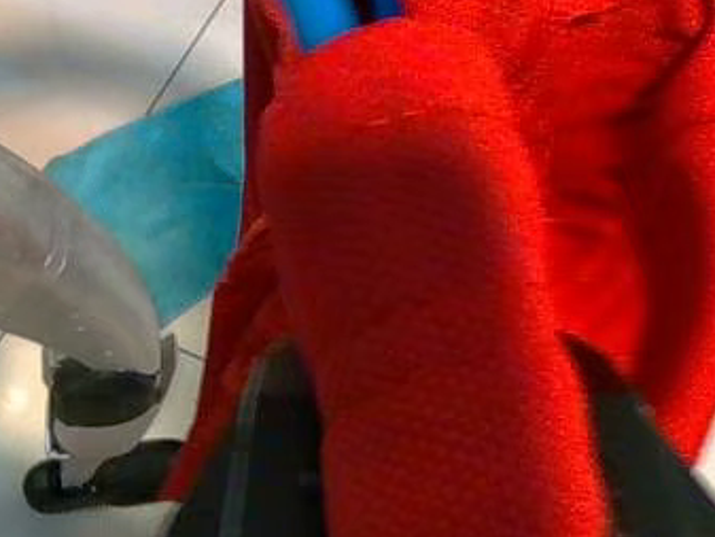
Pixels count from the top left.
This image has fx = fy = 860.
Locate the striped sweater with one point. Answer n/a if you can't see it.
n/a

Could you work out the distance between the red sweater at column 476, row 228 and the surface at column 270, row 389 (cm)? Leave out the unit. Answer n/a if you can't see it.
2.4

